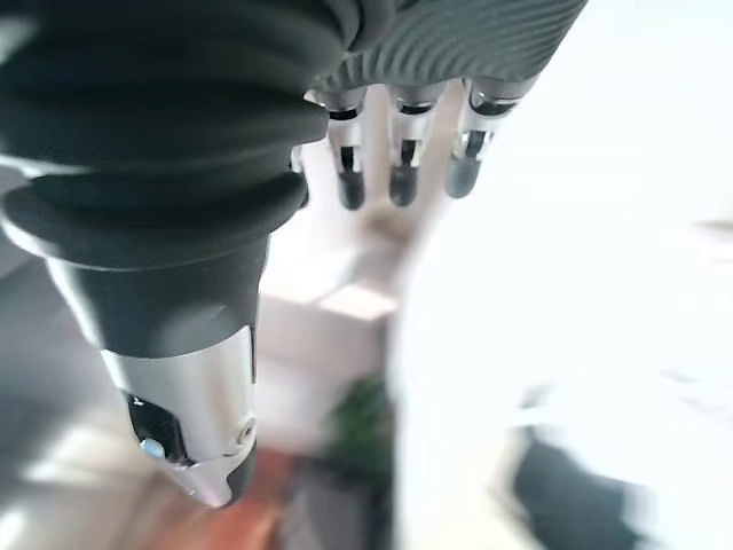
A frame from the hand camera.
Between pixel <671, 135> and pixel <192, 351>, the object deeper in the scene is pixel <671, 135>.
A straight line from pixel <527, 343> to pixel <647, 133> would be 0.31 m long.
Between pixel <718, 442> and pixel <235, 104>, the more distant from the lens is pixel <718, 442>.
The z-distance from the camera to pixel <230, 413> is 0.08 m.
Between pixel <647, 133> and pixel <527, 343>, the more distant from the lens is pixel <527, 343>.
